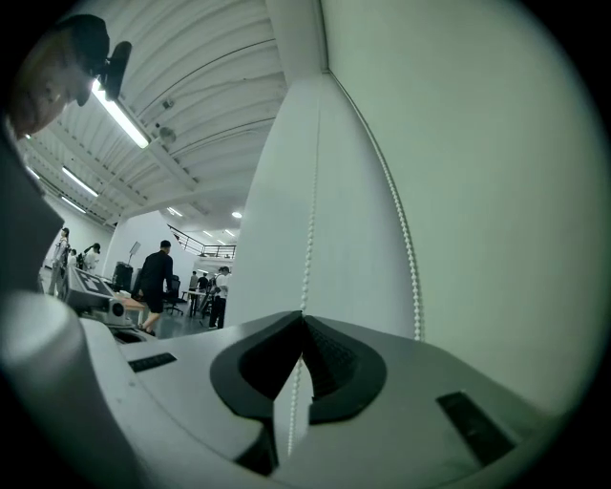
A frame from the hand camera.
(1) State how much farther from the camera point (287, 181) is than point (351, 185).
Solution: 34 millimeters
(2) whats closer to the camera point (257, 286) or point (261, 168)
Solution: Point (257, 286)
(3) Looking at this photo, what's the depth of point (338, 233)?
Solution: 174 millimeters
(4) Which of the two, the white pillar seen at (278, 192) or point (384, 210), is further from the camera?
Solution: The white pillar seen at (278, 192)
(5) Estimate the real-world distance between the white pillar seen at (278, 192) and point (338, 233).
Solution: 121 millimeters
(6) What distance is point (307, 276) from the camera at?
Solution: 162 millimeters
(7) What distance separates point (351, 185) from point (384, 210)?
Solution: 60 millimeters
